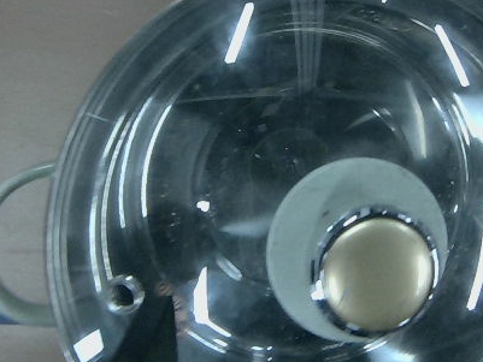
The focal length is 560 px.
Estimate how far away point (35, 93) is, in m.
0.35
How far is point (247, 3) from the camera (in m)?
0.24
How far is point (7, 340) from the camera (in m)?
0.36
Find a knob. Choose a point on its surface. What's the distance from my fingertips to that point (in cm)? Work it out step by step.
Where the fingertips would meet: at (341, 306), depth ≈ 16.0 cm
Knob: at (378, 267), depth ≈ 18.5 cm
Ahead = object depth - fingertip depth = 18.5 - 16.0 = 2.5 cm
Right of the fingertips ≈ 1.4 cm
Down from the fingertips ≈ -0.4 cm
Distance = √(ahead² + right² + down²) = √(2.5² + 1.4² + (-0.4)²) = 2.9 cm
